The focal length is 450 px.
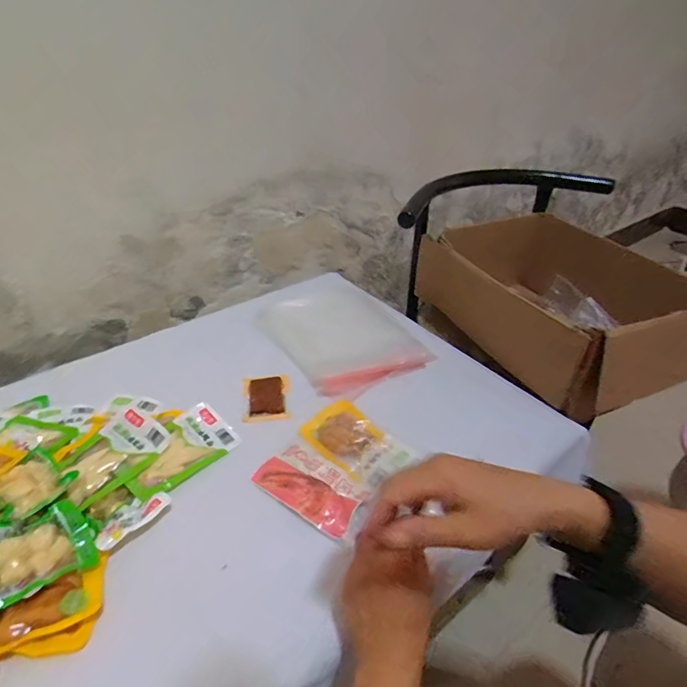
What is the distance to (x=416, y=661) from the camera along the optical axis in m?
0.344

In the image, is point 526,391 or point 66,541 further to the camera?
point 526,391

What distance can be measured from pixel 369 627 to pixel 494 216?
4.433 feet

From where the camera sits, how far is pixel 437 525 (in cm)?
30.2

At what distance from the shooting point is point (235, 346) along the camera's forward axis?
899 mm

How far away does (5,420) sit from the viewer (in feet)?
1.910

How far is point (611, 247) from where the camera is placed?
0.835m

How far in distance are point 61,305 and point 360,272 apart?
0.697m

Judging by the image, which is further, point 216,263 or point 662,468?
point 662,468

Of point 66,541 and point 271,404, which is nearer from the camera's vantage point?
point 66,541

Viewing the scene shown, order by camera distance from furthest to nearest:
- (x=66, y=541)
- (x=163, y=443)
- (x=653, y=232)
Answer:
(x=653, y=232) > (x=163, y=443) > (x=66, y=541)

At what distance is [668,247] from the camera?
215.3 cm

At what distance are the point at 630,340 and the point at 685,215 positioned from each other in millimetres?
2178

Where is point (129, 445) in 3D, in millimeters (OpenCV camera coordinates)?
(-256, 122, 535)

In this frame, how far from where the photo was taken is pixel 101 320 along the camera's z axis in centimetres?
86.0

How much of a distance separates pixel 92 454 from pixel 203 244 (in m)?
0.531

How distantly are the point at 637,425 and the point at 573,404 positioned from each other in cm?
96.0

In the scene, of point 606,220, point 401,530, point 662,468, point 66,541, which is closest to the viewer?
point 401,530

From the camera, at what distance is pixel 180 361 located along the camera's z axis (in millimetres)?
889

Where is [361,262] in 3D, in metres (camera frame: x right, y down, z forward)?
(0.049, -0.218, 1.208)

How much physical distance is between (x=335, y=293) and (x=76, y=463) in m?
0.514

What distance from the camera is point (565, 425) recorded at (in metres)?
0.643

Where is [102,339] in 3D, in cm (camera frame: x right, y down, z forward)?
(-47.1, -0.8, 87.5)
